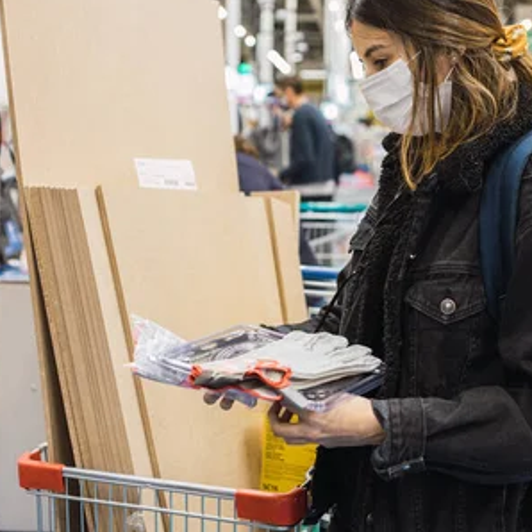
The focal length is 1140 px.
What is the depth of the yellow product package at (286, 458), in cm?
236.1
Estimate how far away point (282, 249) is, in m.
2.926
